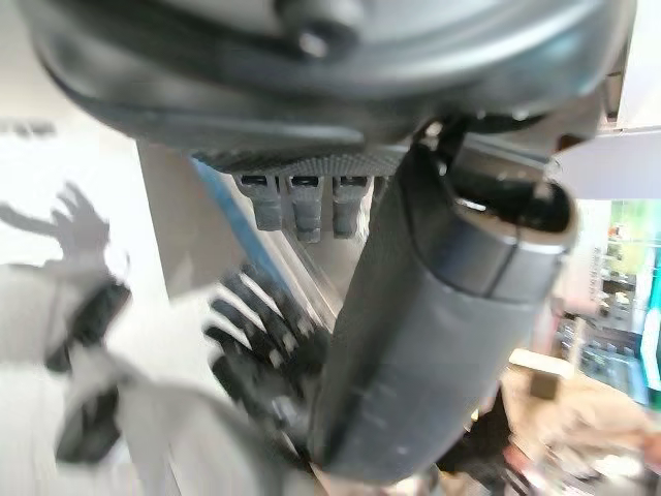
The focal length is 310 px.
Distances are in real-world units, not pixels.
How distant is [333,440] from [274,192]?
88 mm

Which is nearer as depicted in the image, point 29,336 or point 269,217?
point 269,217

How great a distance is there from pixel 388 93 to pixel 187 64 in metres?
0.030

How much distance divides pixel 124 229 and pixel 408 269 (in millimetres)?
794

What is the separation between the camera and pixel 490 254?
5.2 centimetres

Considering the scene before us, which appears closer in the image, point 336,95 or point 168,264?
point 336,95

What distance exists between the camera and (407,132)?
0.201ft

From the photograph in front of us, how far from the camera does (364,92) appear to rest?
0.049 m

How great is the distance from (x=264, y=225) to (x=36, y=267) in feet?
2.305

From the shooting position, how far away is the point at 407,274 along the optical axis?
0.198 feet

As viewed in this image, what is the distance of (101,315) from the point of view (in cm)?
59.7

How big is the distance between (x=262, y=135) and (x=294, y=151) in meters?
0.013

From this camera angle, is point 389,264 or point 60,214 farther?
point 60,214

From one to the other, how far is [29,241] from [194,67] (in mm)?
774

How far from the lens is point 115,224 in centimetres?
66.9

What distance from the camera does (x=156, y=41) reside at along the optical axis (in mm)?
43

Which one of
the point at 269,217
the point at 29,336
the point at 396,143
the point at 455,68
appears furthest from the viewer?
the point at 29,336

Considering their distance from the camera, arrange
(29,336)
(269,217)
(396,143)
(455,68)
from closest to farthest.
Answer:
(455,68), (396,143), (269,217), (29,336)

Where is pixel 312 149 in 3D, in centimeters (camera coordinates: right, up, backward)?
(-0.7, 2.4, -6.8)

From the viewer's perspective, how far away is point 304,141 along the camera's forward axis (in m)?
0.061

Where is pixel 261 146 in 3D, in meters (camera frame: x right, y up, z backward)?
(-0.017, 0.023, -0.063)

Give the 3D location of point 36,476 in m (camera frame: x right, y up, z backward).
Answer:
(-0.606, -0.424, -0.603)

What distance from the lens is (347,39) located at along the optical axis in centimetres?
4.3
